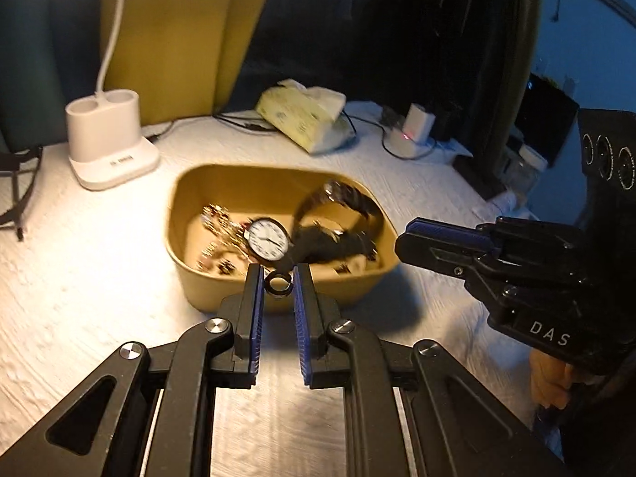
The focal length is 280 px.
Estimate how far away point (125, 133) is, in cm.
28.4
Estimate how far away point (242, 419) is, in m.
0.125
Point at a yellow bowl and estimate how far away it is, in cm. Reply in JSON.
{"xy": [208, 287], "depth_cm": 15.1}
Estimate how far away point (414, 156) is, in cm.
43.5
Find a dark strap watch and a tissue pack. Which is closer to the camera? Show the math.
Dark strap watch: at (340, 237), depth ≈ 20.3 cm
Tissue pack: at (304, 120), depth ≈ 36.0 cm
Compare the depths: 20.3 < 36.0
Answer: dark strap watch
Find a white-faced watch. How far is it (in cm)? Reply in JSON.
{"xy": [266, 239], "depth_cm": 22.2}
